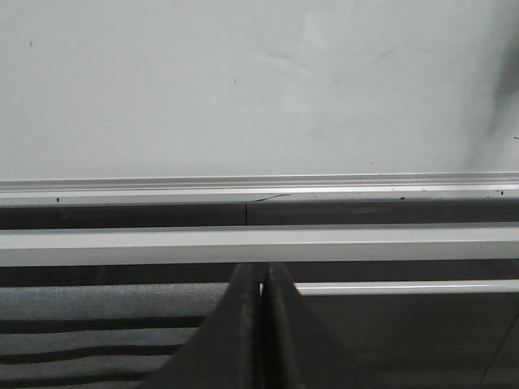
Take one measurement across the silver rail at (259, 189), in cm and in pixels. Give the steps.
Physical size ≈ 1.6 cm
Edges: (259, 176), (259, 201)
Size in pixels = 201 − 176 = 25 px
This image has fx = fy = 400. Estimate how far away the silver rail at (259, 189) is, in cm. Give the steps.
Depth = focal length × physical size ÷ size in pixels = 400 × 1.6 ÷ 25 = 25.6 cm
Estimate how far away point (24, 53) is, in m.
0.212
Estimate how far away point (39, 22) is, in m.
0.204
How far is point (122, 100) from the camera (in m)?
0.227
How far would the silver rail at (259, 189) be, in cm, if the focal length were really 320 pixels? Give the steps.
Depth = focal length × physical size ÷ size in pixels = 320 × 1.6 ÷ 25 = 20.5 cm
